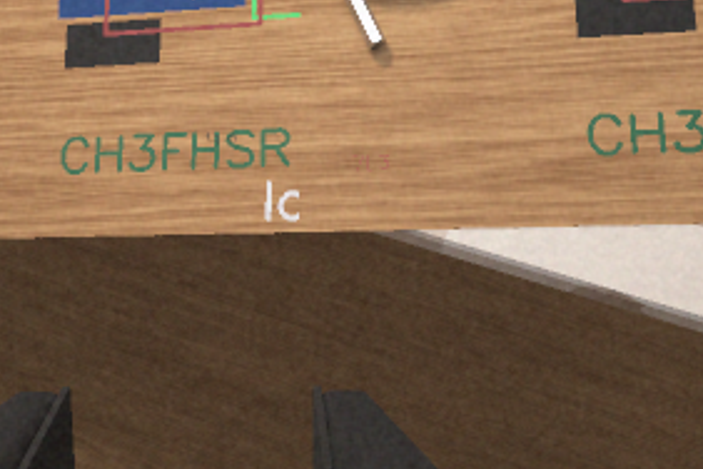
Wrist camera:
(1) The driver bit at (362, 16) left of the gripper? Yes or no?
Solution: No
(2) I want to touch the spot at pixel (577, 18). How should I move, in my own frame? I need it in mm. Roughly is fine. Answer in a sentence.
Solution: The spot at pixel (577, 18) is 141 millimetres to the right, 53 millimetres up and 271 millimetres forward.
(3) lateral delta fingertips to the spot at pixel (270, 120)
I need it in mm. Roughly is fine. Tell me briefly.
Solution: Probably 11 millimetres to the right.
